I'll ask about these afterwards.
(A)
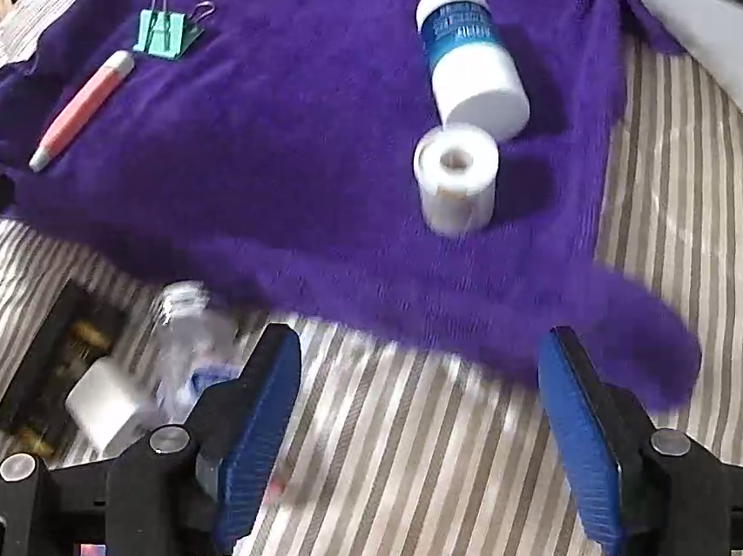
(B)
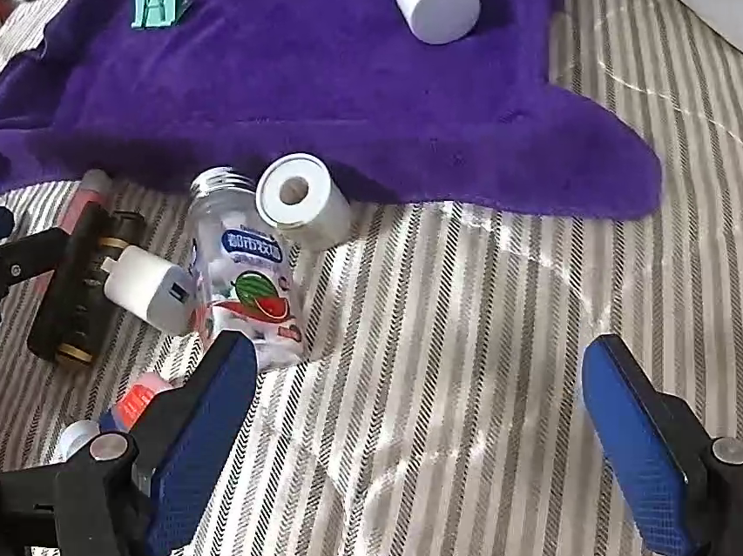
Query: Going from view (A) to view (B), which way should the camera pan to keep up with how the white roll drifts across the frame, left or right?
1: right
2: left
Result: 2: left
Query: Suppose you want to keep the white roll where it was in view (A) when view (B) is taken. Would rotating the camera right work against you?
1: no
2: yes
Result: 2: yes
